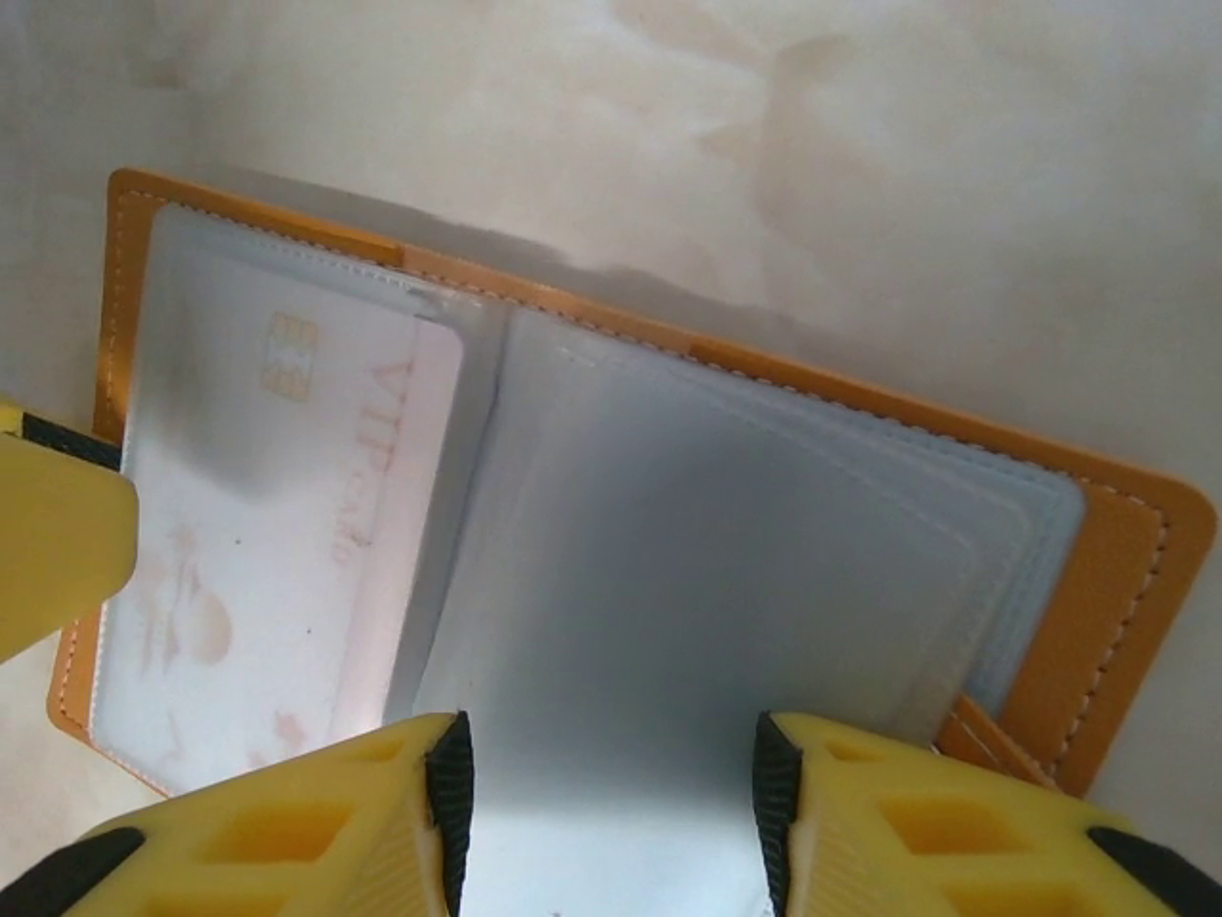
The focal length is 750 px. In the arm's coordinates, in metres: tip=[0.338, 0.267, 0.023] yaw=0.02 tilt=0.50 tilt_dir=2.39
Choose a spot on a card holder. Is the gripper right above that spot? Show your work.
Card holder: at (1117, 587)
Where the gripper would land: (633, 728)
Error right in the image ≈ 0.055 m
Error up in the image ≈ 0.023 m
Image right, in the arm's axes = (cos(yaw), sin(yaw)) = (cos(0.02), sin(0.02)) = (1.000, 0.020)
Image up, in the arm's axes = (-sin(yaw), cos(yaw)) = (-0.020, 1.000)
Move = error right × image right + error up × image up = 0.055 × (1.000, 0.020) + 0.023 × (-0.020, 1.000) = (0.055, 0.024) m
Goal = tip + move = (0.338, 0.267) + (0.055, 0.024) = (0.393, 0.291) m
Distance to move = √(0.055² + 0.024²) = 0.060 m
Lined up (within 0.02 m)? 0.060 ≥ 0.02, so no
